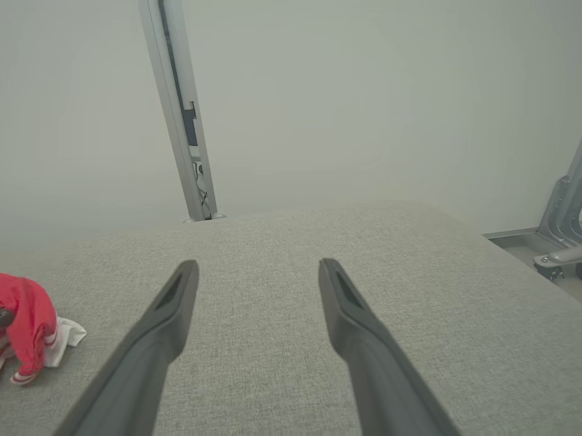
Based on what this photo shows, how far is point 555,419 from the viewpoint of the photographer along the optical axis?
172 mm

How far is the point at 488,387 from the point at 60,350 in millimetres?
291

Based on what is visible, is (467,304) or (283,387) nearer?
(283,387)

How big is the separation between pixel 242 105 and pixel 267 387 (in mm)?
585

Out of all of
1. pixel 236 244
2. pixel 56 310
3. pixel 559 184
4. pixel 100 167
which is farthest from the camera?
pixel 559 184

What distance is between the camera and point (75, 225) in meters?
0.66

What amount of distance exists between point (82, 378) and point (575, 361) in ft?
1.10

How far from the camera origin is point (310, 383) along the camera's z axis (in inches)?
7.42

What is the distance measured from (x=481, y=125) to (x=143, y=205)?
82.6 cm

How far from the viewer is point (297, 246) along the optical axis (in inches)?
13.67

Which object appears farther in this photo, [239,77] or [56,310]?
[239,77]

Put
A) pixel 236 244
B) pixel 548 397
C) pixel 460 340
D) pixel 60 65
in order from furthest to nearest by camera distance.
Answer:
pixel 60 65
pixel 236 244
pixel 460 340
pixel 548 397

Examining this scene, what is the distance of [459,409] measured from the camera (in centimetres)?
17.7

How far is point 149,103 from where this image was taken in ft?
1.97

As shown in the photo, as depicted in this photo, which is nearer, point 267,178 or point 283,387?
point 283,387

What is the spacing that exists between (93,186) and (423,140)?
0.78 meters

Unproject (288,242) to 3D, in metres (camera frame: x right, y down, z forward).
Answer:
(-0.004, 0.029, 0.354)

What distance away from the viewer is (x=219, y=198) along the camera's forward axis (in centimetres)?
72.7

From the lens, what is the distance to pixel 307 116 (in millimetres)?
684

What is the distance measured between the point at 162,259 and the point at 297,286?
160 mm

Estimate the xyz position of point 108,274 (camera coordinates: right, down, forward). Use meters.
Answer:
(-0.198, 0.060, 0.299)

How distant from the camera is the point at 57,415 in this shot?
0.529 ft

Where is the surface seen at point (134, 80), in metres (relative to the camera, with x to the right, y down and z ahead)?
(-0.308, -0.273, 0.577)
